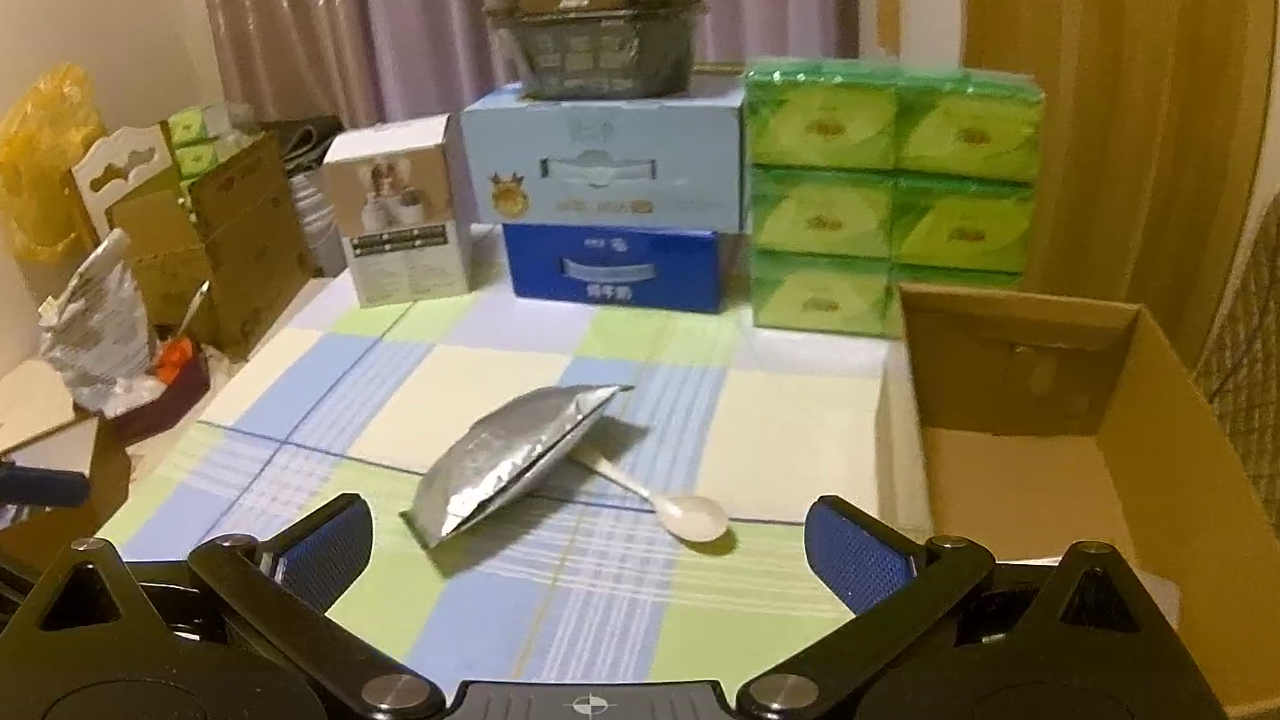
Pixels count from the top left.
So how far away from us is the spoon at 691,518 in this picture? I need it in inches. ~16.9 inches.
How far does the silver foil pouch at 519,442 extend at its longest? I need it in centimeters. ~16.1 centimeters.
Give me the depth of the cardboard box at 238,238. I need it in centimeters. ~126.6 centimeters.
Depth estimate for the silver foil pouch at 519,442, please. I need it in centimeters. ~45.6 centimeters.
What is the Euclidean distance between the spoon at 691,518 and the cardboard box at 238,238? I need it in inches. ~48.0 inches.
